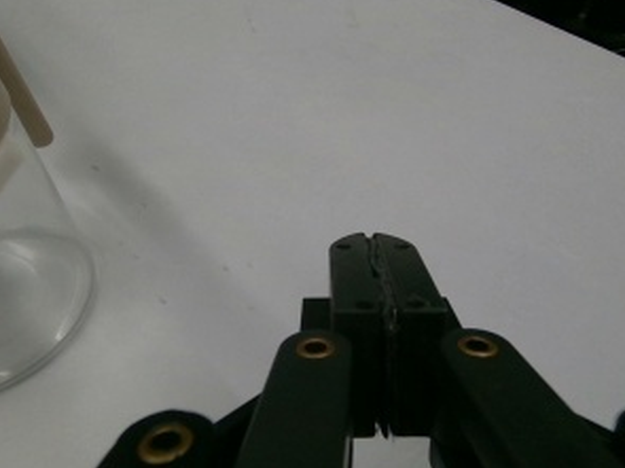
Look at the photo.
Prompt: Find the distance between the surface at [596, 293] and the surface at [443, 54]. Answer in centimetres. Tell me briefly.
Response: About 19.2 centimetres, straight-line.

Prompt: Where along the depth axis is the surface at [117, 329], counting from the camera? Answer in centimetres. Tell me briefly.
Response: 17.0 centimetres or so.

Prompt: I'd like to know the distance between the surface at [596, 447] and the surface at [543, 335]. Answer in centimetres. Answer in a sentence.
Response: The distance is about 14.3 centimetres.

